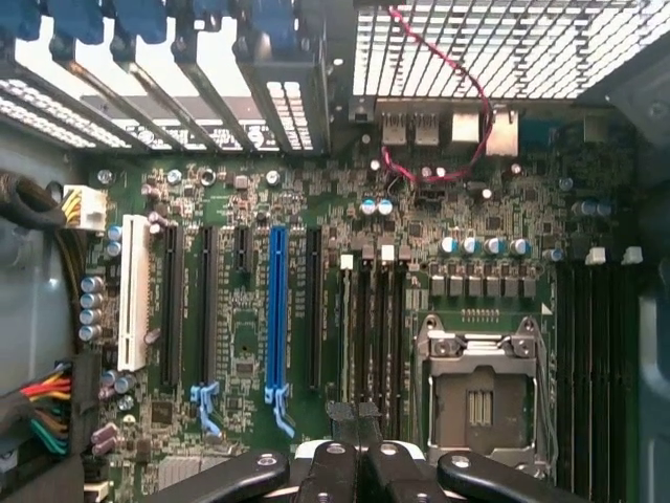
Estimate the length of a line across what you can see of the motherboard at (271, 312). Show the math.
Real size ≈ 27.3 cm
Edges: (85, 324), (555, 296)
Apparent size = √((555 - 85)² + (324 - 296)²) = 471 px
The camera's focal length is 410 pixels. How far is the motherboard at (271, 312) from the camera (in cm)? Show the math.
Depth = focal length · real size / apparent size = 410 · 27.3 / 471 = 23.8 cm
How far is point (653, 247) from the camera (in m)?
0.228
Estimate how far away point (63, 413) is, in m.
0.217
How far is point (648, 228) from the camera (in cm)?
23.1
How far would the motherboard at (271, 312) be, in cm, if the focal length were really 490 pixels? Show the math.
Depth = focal length · real size / apparent size = 490 · 27.3 / 471 = 28.4 cm
